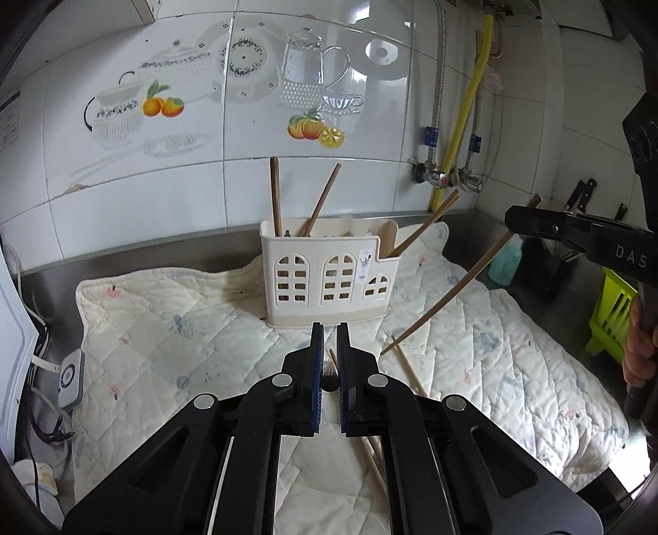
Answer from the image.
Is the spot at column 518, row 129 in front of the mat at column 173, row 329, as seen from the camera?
No.
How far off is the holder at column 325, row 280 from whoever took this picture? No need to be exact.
The depth is 331 mm.
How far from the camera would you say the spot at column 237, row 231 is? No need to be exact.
The camera is 371 mm from the spot at column 237, row 231.
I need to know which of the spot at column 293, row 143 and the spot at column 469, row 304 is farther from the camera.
Probably the spot at column 469, row 304.
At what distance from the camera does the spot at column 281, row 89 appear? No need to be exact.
Around 310 mm.
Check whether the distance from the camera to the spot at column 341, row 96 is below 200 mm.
No.
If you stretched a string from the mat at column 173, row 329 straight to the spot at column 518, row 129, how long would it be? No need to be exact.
Straight line: 864 mm.
